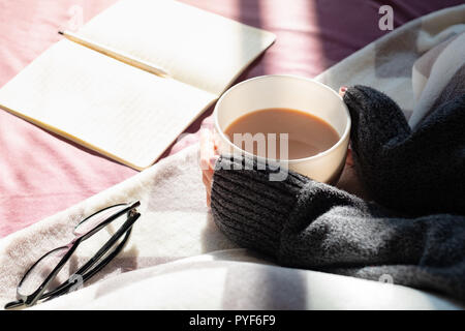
[request] Work out how far the white mug is from the camera's viewpoint. Tell me briefly.
[reply] Close to 645 millimetres.
[request] Measure how far the eyeglasses at 64,253 and the white mug at 295,100 are from each other. Tell me briefly.
[reply] I get 223 millimetres.
[request] Tell me the actual length of the white mug. Tell me briefly.
[reply] Estimated 105 millimetres.
